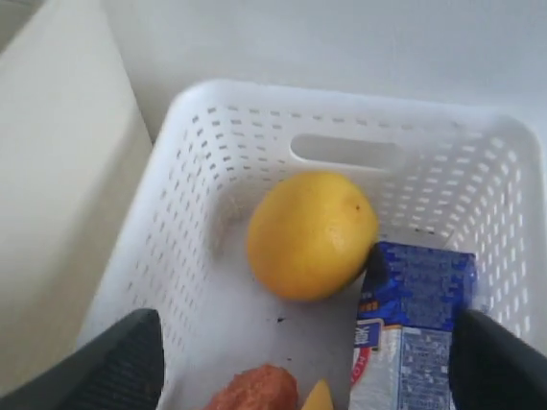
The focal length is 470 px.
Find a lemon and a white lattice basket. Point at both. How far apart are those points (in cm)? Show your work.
Lemon: at (312, 230), depth ≈ 20.3 cm
White lattice basket: at (451, 175), depth ≈ 21.3 cm
Difference across the image ≈ 6.7 cm
Depth difference = 21.3 − 20.3 = 1.0 cm
Straight-line distance = √(difference across the image² + depth difference²) = √(6.7² + 1.0²) = 6.8 cm
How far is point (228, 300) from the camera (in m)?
0.240
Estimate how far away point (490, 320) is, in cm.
10.9
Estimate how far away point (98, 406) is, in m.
0.081
